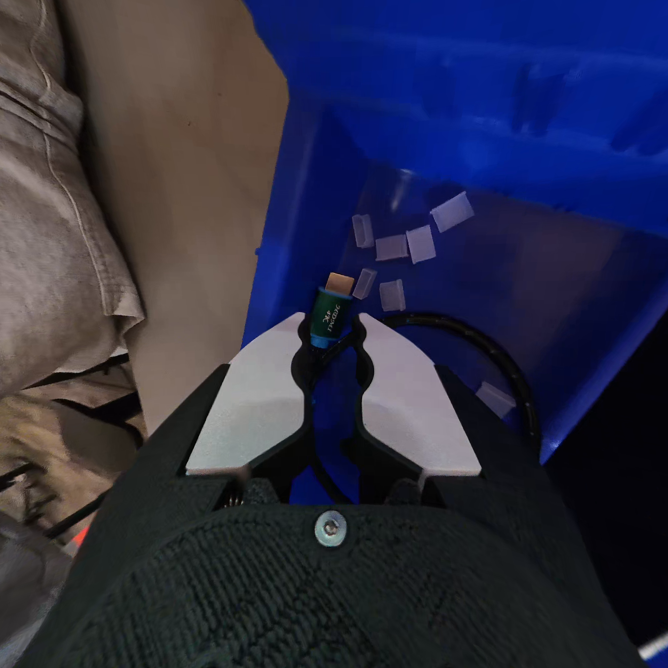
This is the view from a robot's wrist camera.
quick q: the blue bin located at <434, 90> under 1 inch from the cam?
no
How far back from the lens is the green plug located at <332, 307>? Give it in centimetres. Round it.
The depth is 15 centimetres.
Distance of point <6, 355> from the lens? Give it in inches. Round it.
I'd estimate 8 inches.
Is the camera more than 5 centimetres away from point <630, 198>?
yes
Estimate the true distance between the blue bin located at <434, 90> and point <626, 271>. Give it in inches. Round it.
That's roughly 4 inches.
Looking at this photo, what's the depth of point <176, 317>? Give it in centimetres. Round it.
Close to 24 centimetres.
